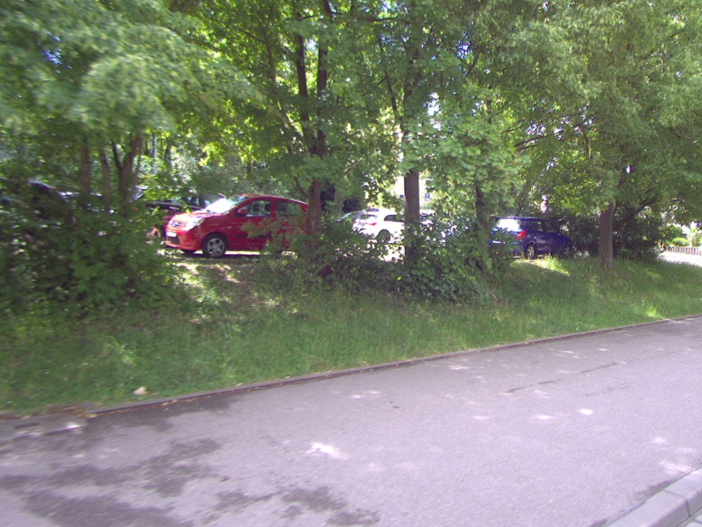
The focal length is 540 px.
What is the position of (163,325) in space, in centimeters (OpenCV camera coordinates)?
(-246, 78, 741)

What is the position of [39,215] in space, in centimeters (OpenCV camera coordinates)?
(-461, -69, 844)

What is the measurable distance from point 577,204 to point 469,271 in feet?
51.4

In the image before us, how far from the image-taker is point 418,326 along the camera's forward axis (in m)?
7.93

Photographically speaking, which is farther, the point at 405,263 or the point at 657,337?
the point at 405,263

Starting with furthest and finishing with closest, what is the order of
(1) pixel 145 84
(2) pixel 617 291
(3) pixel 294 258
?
1. (2) pixel 617 291
2. (3) pixel 294 258
3. (1) pixel 145 84

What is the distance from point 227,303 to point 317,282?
1.96 metres

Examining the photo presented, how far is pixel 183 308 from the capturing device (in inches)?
322

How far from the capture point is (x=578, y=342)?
300 inches

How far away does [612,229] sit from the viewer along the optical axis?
19411 mm

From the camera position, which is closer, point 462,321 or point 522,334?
point 522,334

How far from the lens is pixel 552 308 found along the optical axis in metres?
10.3

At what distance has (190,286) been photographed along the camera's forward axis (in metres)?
9.10

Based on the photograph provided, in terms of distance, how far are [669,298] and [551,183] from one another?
32.9 ft

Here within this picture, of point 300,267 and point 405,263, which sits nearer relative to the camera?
point 300,267

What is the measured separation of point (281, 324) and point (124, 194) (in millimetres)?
3132

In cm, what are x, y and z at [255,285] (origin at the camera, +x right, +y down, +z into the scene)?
(-168, 38, 977)

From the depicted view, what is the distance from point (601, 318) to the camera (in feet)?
31.5

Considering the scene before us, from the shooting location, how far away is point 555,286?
12861 mm

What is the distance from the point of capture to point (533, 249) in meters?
18.2

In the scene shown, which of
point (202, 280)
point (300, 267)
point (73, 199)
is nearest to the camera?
point (73, 199)

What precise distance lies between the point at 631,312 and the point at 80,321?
954 centimetres

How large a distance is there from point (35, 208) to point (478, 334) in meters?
6.70
